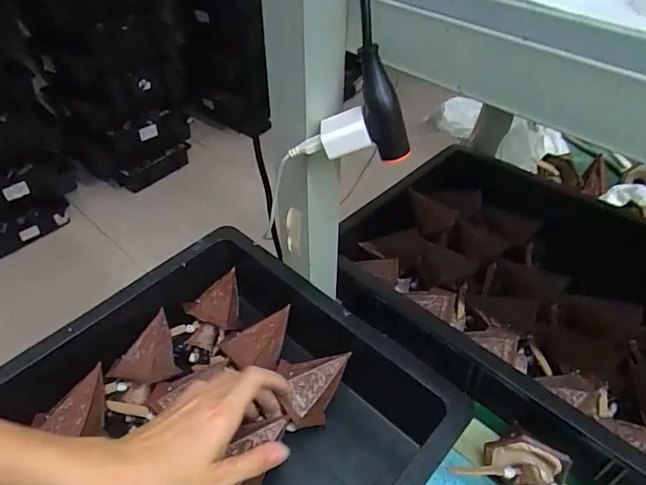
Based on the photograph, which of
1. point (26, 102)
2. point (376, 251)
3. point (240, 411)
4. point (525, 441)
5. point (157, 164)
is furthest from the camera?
point (157, 164)

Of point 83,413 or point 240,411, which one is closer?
point 240,411

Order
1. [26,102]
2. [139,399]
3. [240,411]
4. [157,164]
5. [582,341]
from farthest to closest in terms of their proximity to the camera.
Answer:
[157,164] > [26,102] > [582,341] > [139,399] > [240,411]

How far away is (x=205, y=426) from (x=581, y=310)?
406 mm

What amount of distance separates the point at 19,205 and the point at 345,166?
1.330 m

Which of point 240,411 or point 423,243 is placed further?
point 423,243

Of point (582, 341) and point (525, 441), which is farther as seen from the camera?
point (582, 341)

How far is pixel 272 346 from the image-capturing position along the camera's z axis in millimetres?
449

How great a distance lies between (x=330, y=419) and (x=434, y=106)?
0.599 m

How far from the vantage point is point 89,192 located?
67.63 inches

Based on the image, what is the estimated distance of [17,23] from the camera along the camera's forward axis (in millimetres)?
1337

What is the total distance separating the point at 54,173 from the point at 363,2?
59.14 inches

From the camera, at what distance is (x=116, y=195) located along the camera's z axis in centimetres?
173.7

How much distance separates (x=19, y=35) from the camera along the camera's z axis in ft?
4.479

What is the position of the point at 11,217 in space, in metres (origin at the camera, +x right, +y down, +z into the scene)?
(-0.991, -0.081, 1.468)

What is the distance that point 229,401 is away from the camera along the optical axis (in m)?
0.343

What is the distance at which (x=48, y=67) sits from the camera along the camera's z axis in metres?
1.461

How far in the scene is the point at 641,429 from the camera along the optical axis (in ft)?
1.349

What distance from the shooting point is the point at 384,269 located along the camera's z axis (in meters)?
0.544

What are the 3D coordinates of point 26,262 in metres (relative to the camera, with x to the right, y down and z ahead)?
(-0.971, 0.065, 1.510)

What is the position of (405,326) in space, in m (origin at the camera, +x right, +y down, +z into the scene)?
(0.086, 0.088, 0.484)

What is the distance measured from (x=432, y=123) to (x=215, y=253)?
1.781 feet

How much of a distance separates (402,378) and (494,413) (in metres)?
0.151
